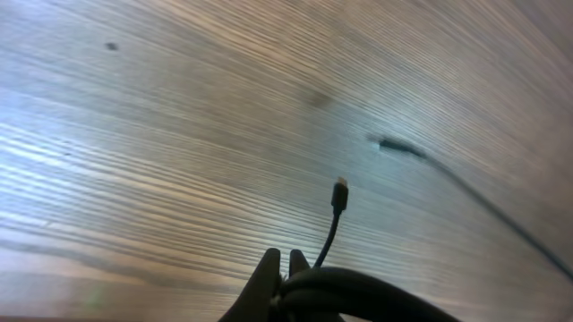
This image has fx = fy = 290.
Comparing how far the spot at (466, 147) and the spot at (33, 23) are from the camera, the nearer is the spot at (33, 23).
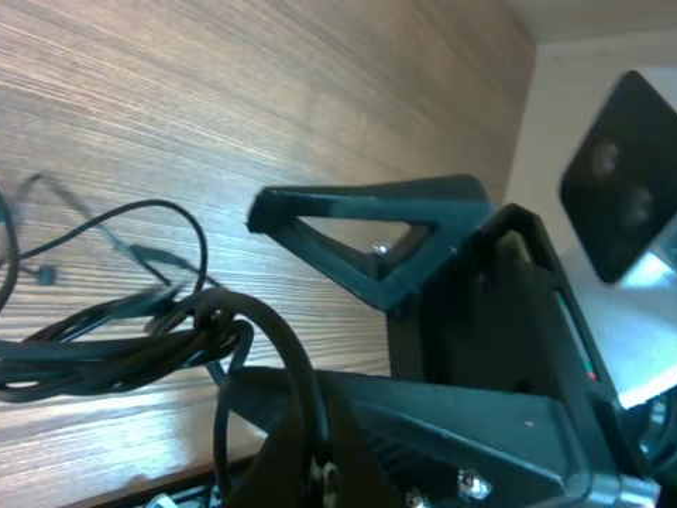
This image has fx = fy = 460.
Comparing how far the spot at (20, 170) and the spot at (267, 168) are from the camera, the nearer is the spot at (20, 170).
